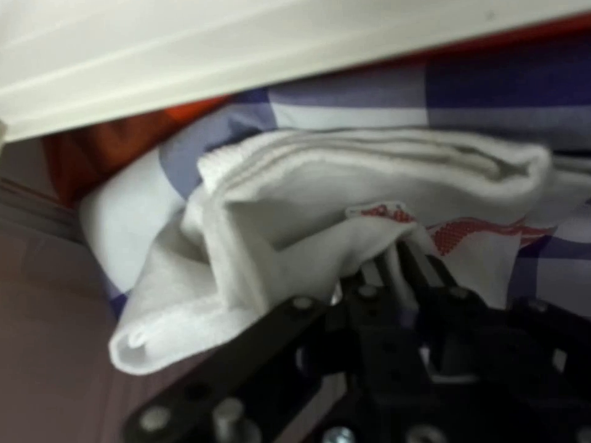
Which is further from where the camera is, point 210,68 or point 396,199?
point 396,199

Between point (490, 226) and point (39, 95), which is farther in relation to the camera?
point (490, 226)

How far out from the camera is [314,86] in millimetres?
114

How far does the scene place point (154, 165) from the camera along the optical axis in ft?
0.467

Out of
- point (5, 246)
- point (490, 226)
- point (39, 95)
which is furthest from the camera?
point (5, 246)

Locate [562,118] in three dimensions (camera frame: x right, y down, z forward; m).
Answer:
(0.059, -0.023, 0.098)

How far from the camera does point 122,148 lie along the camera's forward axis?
0.511ft

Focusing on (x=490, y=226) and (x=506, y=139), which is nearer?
(x=506, y=139)

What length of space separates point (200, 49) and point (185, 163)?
46 millimetres

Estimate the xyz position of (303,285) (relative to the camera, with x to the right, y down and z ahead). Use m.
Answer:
(0.002, 0.019, 0.132)

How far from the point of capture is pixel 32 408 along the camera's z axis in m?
0.172

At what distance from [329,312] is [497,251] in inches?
2.56

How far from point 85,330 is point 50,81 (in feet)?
0.386

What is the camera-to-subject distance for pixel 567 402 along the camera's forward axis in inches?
3.12

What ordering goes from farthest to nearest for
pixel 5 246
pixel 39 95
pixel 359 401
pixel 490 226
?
pixel 5 246
pixel 490 226
pixel 39 95
pixel 359 401

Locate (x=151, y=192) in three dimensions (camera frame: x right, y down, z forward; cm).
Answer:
(-4.6, -0.9, 14.5)

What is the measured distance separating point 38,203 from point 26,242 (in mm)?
16

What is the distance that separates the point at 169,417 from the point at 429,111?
85 millimetres

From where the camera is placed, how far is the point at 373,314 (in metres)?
0.118

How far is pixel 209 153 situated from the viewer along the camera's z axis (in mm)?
130

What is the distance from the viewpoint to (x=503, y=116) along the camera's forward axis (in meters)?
0.102

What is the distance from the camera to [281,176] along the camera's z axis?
12.4 cm

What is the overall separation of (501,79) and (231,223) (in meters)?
0.076
